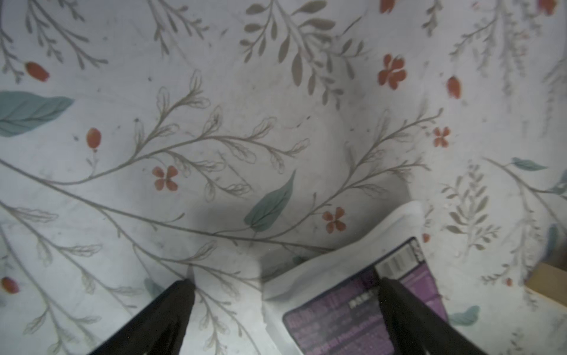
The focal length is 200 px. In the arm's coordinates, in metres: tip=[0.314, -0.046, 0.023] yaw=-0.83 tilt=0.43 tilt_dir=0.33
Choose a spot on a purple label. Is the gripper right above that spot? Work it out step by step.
Purple label: pixel (337, 324)
Going straight down, the gripper lands at: (283, 290)
Offset right in the image: about 0.026 m
Offset up in the image: about -0.017 m
Image right, in the arm's axes = (cos(yaw), sin(yaw)) = (cos(-0.83), sin(-0.83)) = (0.675, -0.738)
Image up, in the arm's axes = (-sin(yaw), cos(yaw)) = (0.738, 0.675)
Move = offset right * image right + offset up * image up = 0.026 * (0.675, -0.738) + (-0.017) * (0.738, 0.675) = (0.005, -0.031) m
Goal = tip + move = (0.314, -0.046) + (0.005, -0.031) = (0.319, -0.077) m
Distance to move = sqrt(0.005^2 + (-0.031)^2) = 0.031 m
Lined up (within 0.02 m)? 0.031 >= 0.02, so no
